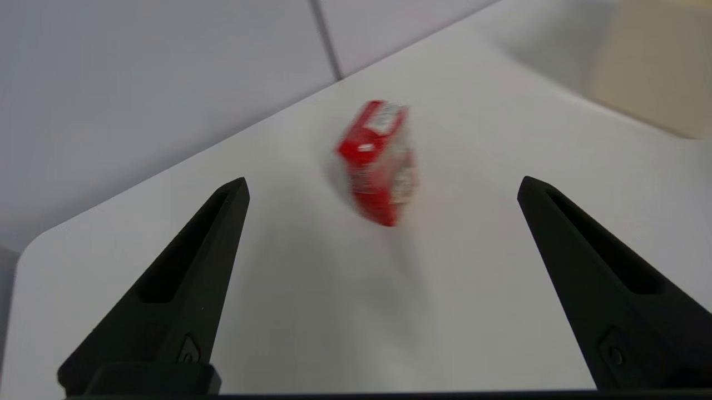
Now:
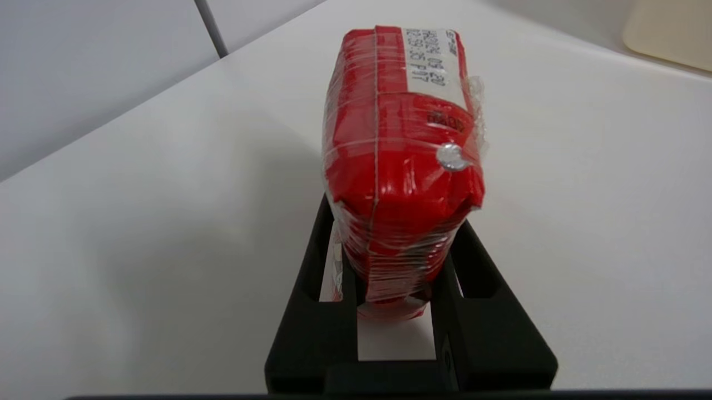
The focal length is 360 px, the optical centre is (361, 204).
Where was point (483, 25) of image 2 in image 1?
[505, 69]
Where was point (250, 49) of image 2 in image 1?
[355, 76]
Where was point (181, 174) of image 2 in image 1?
[307, 143]
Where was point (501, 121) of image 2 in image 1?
[488, 135]
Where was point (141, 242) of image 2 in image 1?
[285, 173]
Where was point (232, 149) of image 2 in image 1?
[334, 134]
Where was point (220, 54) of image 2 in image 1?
[337, 78]
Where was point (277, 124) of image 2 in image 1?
hidden
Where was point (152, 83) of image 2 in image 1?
[300, 93]
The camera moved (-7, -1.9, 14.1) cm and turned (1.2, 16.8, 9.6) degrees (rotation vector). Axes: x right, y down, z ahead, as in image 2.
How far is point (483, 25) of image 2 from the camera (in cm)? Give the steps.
Same point in image 1: (505, 69)
Lens distortion: small
Without the rotation = (505, 69) rotated by (-1.2, -16.8, -9.6) degrees = (371, 73)
Shift in x = 371 − 483 = -112 px
Pixels from centre = 371 − 361 = 10 px
Depth = (focal length × move right − pixels from centre × move ahead) / shift = (360 × (-7) − 10 × 14.1) / (-112) = (-2520 − 141) / (-112) = -2661 / (-112) = 23.8 cm
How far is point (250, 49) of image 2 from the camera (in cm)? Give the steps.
Same point in image 1: (355, 76)
Lens distortion: small
Without the rotation = (355, 76) rotated by (-1.2, -16.8, -9.6) degrees = (224, 89)
Shift in y = 89 − 49 = 40 px
Pixels from centre = 89 − 204 = -115 px
Depth = (focal length × move down − pixels from centre × move ahead) / shift = (360 × (-1.9) − (-115) × 14.1) / 40 = (-684 − (-1621.5)) / 40 = 937.5 / 40 = 23.4 cm
